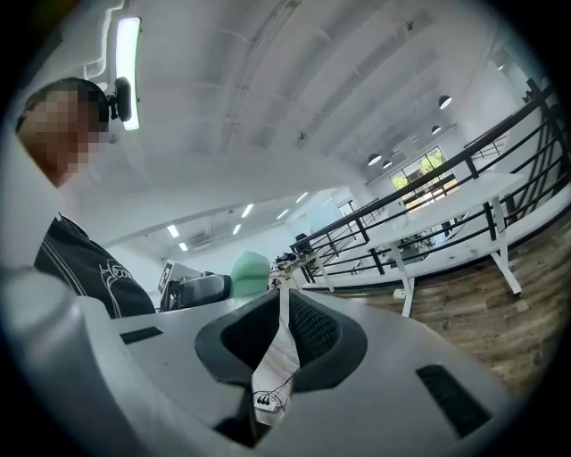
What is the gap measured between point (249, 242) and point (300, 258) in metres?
5.72

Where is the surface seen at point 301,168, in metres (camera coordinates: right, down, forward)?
(0.538, -1.940, 4.313)

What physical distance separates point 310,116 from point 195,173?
11.423 feet

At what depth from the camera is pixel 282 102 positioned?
2.36 m

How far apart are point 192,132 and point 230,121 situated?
0.78 meters

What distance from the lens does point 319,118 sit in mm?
3468

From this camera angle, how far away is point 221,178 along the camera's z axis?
2693mm

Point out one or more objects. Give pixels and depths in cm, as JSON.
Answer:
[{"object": "soap", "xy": [250, 270], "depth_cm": 14.2}]

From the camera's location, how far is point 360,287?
1.82m

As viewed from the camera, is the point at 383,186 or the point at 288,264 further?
the point at 383,186

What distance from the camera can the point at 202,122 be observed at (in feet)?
6.25

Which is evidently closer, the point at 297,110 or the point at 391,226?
the point at 391,226

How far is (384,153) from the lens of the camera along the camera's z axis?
6.08 meters

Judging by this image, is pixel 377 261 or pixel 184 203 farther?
pixel 184 203

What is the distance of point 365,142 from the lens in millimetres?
5248

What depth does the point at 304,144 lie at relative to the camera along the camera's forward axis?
440.1 centimetres

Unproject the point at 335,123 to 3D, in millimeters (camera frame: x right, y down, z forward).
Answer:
(1716, -3519, 3827)

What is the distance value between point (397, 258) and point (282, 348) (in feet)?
5.65
